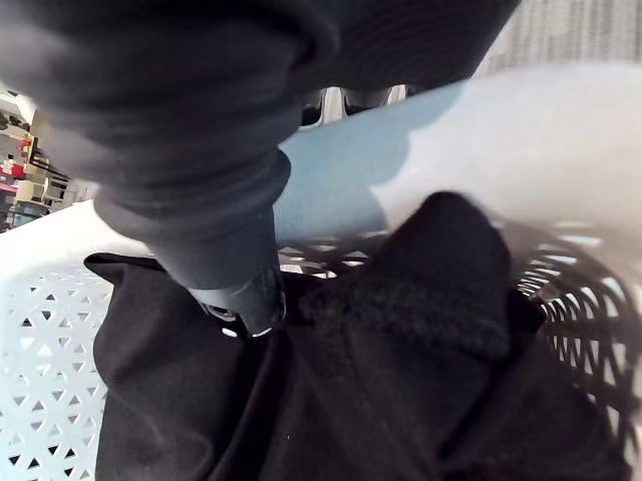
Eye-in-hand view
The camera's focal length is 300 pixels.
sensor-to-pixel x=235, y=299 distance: 8 centimeters
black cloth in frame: yes
